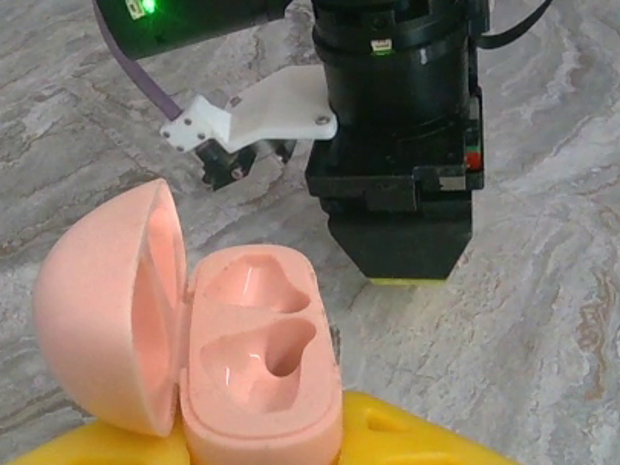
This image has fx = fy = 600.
### If you stretched a string from point (423, 74) straight to point (51, 130), how long would it be?
308 mm

### How far from the camera would you say point (423, 74) is?
223 mm

### is point (51, 130) behind point (470, 126) depth-wise
yes

### What's the as-the-crow-flies distance from point (238, 416) to point (470, 126)?
195 mm

### Ranking point (271, 256) and point (310, 251) by distance from the camera, which comes out farther?
point (310, 251)

### the depth at point (238, 416)?
71 mm

